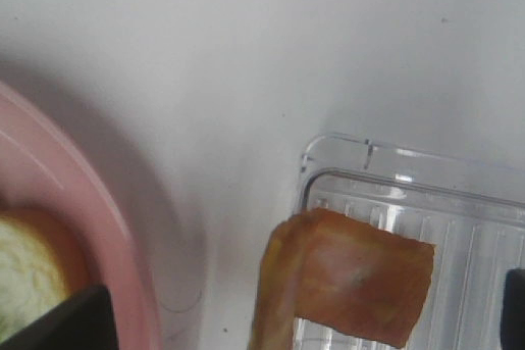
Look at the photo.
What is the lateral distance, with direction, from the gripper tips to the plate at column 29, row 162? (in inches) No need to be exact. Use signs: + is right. -4
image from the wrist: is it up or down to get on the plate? up
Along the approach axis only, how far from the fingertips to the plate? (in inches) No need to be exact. 3
